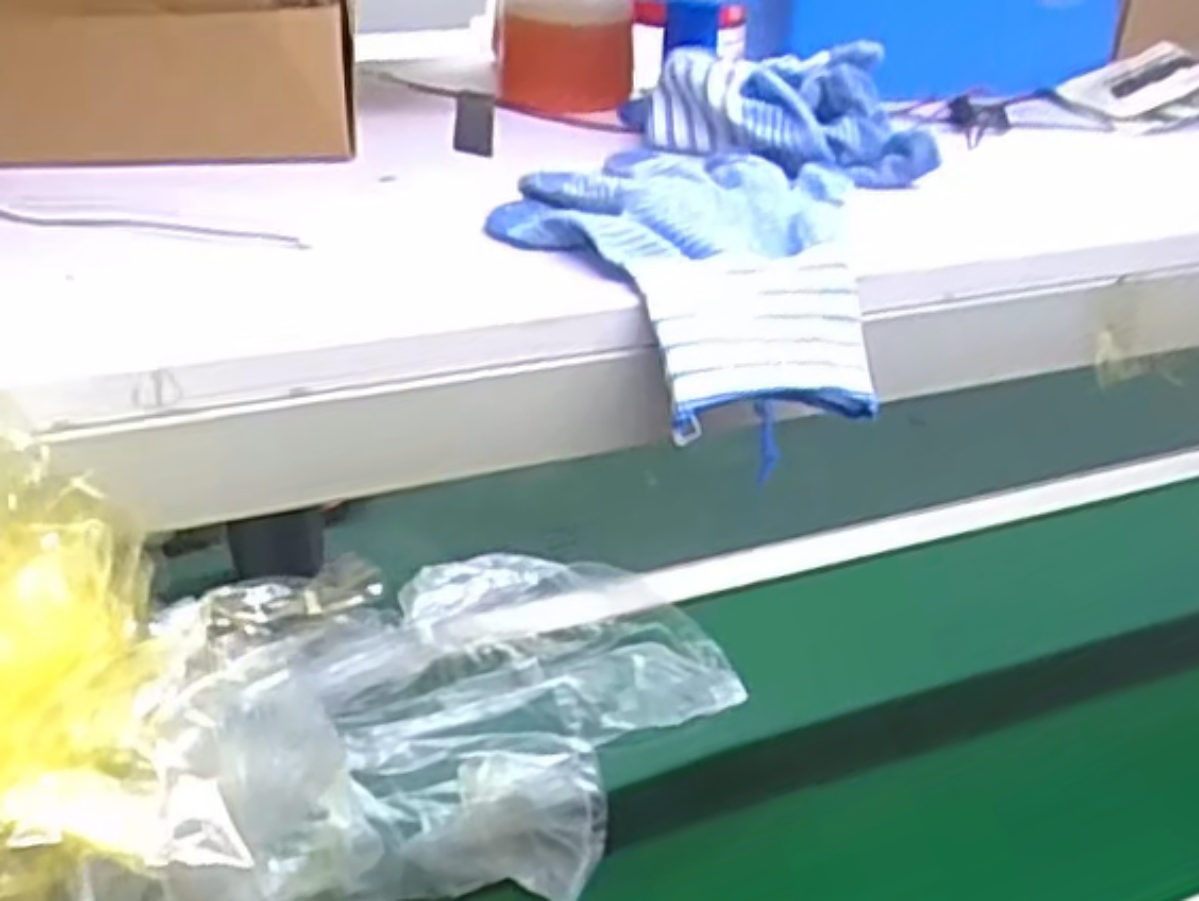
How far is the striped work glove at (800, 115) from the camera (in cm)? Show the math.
Endpoints: (630, 127), (923, 127)
True span ≈ 12.7 cm
Apparent span = 923 - 630 = 293 px
Focal length ≈ 1230 px
Depth = focal length · true span / apparent span = 1230 · 12.7 / 293 = 53.3 cm
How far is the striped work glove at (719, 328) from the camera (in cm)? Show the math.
Endpoints: (483, 227), (847, 227)
True span ≈ 13.4 cm
Apparent span = 847 - 483 = 364 px
Depth = focal length · true span / apparent span = 1230 · 13.4 / 364 = 45.3 cm
